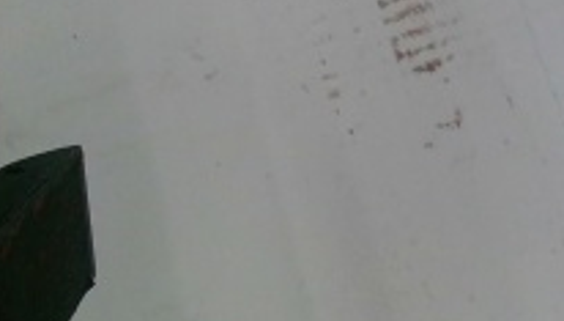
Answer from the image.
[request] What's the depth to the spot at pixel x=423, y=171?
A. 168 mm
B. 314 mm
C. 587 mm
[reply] B
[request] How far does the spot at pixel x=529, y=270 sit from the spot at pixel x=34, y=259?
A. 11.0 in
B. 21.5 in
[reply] A
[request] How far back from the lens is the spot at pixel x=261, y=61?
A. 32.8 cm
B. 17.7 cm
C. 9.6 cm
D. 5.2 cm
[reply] A
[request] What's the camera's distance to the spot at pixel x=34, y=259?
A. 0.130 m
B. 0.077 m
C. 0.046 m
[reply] B
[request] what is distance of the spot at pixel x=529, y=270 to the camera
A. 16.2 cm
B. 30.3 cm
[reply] B
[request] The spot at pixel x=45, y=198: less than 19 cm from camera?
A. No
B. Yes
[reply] B
